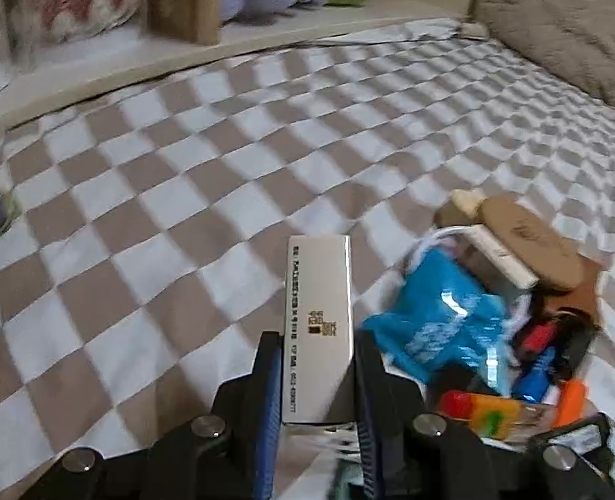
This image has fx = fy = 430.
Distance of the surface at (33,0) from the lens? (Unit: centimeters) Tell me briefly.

Roughly 33.4cm from the viewpoint.

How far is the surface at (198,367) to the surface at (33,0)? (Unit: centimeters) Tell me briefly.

They're about 43.5cm apart.

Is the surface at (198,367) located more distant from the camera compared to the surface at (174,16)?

nope

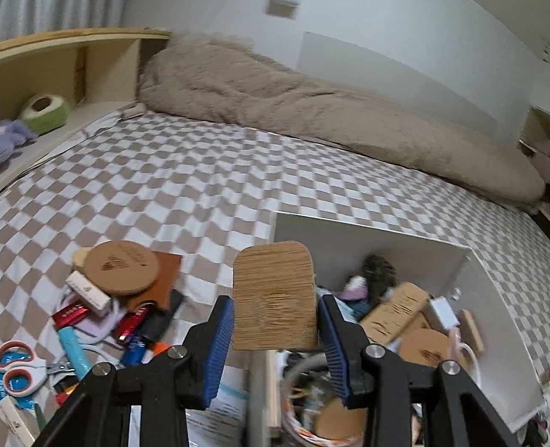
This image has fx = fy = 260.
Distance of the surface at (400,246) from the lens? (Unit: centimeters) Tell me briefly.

Roughly 30.0cm from the viewpoint.

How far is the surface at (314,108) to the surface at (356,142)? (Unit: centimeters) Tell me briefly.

They're about 19.0cm apart.

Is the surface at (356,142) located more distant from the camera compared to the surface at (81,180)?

yep

